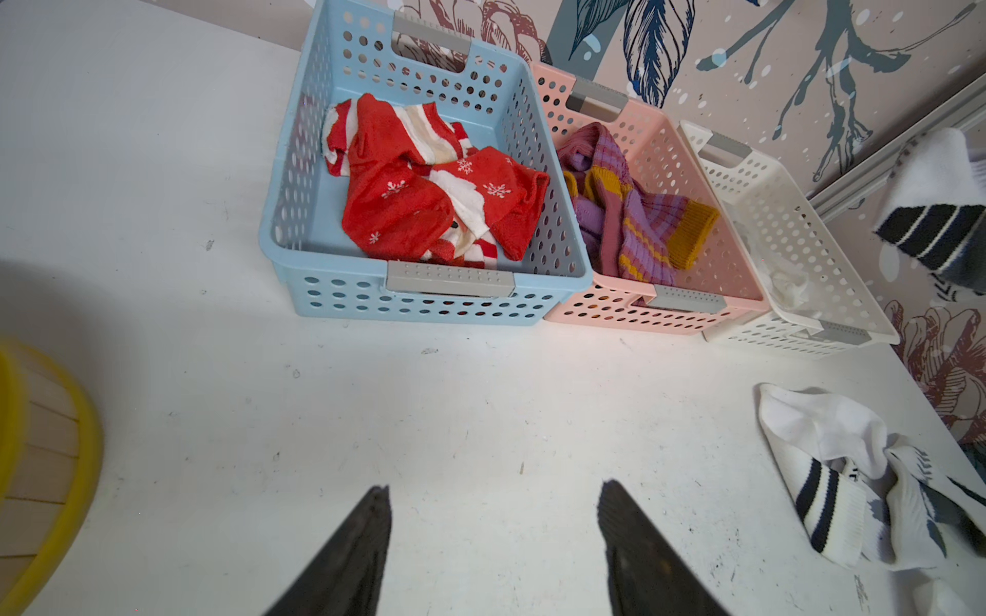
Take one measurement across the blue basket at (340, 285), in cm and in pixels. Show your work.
Actual size ~ 21.5 cm
Opposite edges: (276, 155), (559, 169)
Apparent size = sqrt((559 - 276)**2 + (169 - 155)**2) = 283 px
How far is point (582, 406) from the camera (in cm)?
29.8
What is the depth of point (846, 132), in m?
0.618
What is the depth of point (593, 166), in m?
0.404
